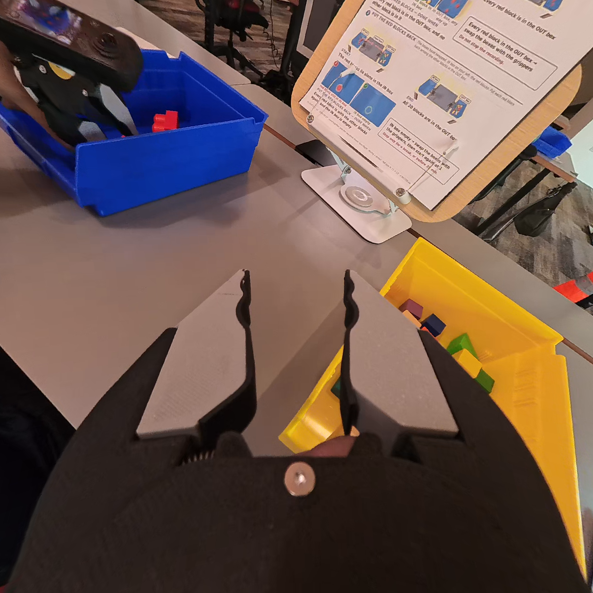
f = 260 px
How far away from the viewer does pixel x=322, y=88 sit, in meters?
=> 0.426 m, roughly.
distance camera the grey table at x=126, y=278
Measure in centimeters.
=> 30.6 cm or so.
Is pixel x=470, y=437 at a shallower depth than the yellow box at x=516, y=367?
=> Yes.
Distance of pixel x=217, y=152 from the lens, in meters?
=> Approximately 0.402 m.
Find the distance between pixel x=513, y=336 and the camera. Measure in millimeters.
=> Close to 352 mm.
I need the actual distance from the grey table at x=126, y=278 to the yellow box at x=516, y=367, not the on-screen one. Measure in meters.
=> It comes to 0.496 m.
